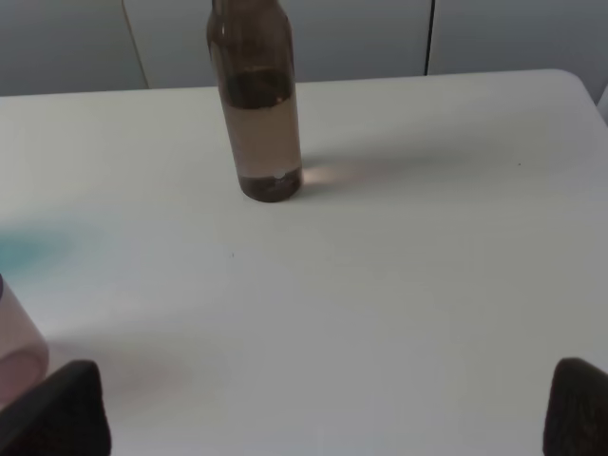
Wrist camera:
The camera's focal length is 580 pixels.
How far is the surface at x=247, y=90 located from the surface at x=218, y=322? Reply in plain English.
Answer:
The surface at x=247, y=90 and the surface at x=218, y=322 sit about 0.188 meters from each other.
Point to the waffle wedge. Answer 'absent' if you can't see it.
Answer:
absent
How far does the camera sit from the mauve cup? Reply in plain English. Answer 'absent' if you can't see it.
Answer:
The mauve cup has a depth from the camera of 0.396 meters.
